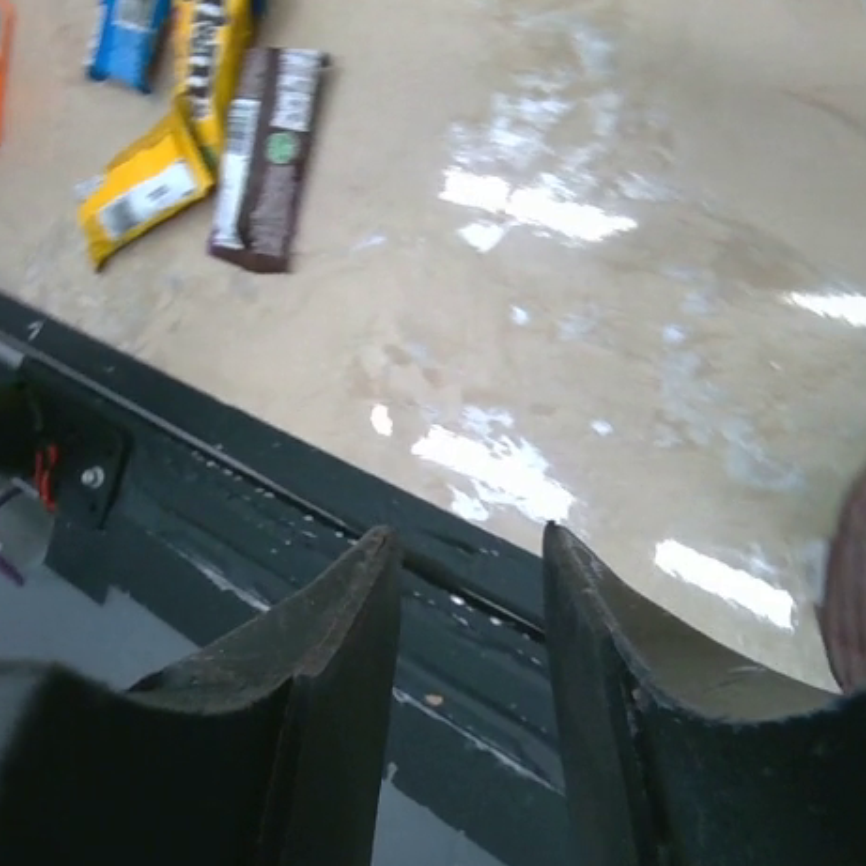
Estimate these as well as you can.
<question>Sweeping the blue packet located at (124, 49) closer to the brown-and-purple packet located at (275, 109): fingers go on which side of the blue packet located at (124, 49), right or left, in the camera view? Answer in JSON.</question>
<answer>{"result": "left"}</answer>
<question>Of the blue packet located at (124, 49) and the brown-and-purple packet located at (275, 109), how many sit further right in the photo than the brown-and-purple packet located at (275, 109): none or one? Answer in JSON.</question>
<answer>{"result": "none"}</answer>
